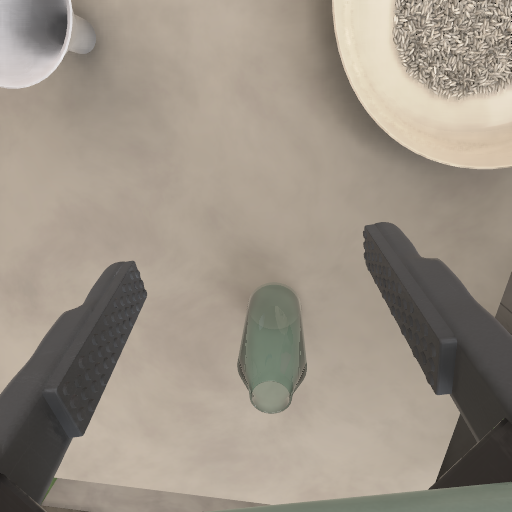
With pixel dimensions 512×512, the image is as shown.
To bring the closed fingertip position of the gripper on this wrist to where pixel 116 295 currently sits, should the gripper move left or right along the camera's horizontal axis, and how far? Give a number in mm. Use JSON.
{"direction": "left", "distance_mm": 41}

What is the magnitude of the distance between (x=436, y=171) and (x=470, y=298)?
14.06 inches

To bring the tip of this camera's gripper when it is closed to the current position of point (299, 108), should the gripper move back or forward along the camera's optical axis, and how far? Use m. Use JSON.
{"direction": "forward", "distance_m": 0.249}

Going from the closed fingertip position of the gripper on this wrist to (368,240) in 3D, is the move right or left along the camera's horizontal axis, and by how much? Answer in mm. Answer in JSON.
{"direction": "right", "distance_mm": 39}

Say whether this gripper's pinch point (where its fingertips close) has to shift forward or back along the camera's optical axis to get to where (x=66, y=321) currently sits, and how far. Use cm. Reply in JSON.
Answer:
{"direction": "back", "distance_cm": 3.2}

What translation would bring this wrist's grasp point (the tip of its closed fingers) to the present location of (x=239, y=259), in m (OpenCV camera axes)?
(-0.018, 0.002, 0.312)

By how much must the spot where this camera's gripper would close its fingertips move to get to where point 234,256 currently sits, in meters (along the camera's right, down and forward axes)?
(-0.024, -0.001, 0.311)

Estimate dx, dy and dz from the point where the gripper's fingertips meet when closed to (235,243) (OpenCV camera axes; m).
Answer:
(-0.022, -0.017, 0.305)

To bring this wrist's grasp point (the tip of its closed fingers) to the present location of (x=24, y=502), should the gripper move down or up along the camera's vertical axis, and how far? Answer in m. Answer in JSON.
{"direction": "down", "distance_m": 0.038}

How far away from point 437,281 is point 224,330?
0.411m

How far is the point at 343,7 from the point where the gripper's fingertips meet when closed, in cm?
27.8

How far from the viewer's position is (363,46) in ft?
1.114

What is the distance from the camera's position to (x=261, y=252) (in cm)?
44.2

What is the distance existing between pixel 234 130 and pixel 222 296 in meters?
0.197

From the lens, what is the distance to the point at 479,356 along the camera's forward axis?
0.069 meters

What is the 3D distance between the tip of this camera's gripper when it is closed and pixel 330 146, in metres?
0.296

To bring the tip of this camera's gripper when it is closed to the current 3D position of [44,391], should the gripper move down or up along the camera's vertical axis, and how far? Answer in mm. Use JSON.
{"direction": "down", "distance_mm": 27}

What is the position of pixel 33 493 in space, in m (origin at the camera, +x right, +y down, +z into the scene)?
(-0.044, 0.047, 0.075)

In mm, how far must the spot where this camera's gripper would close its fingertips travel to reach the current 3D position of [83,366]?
64

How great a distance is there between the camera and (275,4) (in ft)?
1.158
